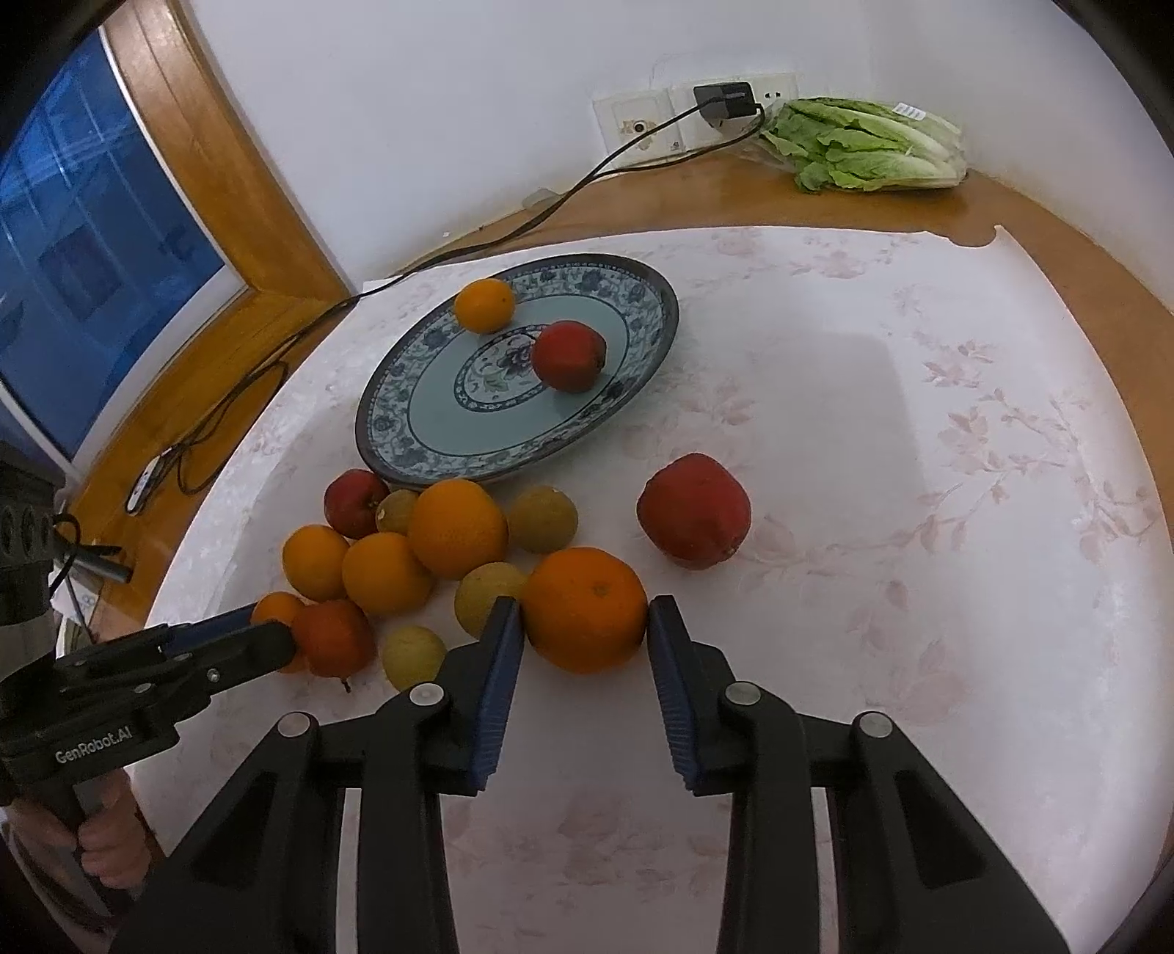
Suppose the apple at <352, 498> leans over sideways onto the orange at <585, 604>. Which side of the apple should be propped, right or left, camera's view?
right
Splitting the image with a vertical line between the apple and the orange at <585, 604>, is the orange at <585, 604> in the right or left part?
right
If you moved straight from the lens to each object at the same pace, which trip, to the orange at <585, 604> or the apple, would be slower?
the apple
